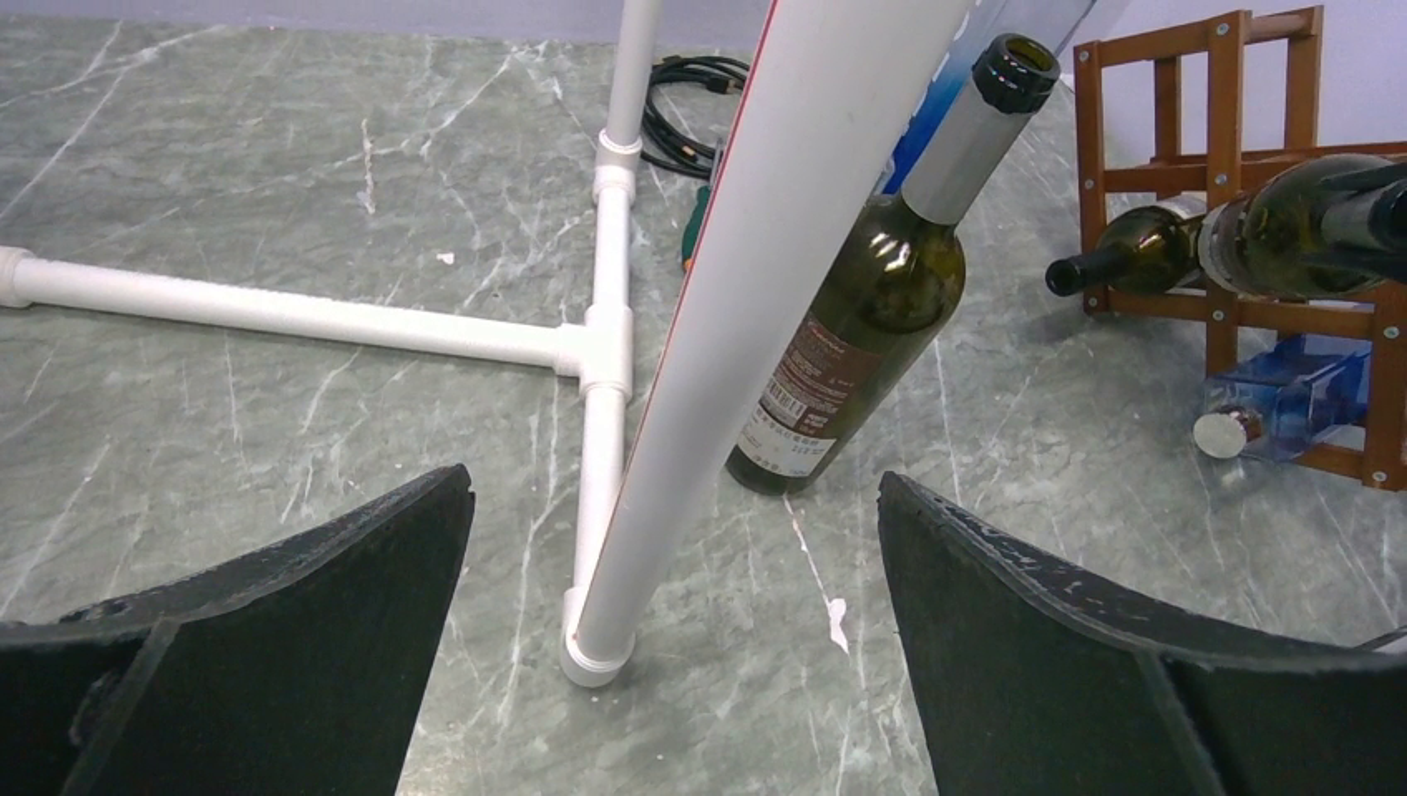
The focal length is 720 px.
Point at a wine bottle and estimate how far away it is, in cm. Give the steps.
Position in the image: (1306, 239)
Edges: (1302, 165), (1302, 297)
Span in pixels = 297 - 165 = 132 px
True span: about 6.7 cm
Depth = focal length * true span / span in pixels = 720 * 6.7 / 132 = 36.5 cm
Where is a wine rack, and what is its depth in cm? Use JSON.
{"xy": [1223, 173], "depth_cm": 51.0}
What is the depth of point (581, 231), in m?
0.55
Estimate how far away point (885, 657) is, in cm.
42.6
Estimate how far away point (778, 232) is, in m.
0.12
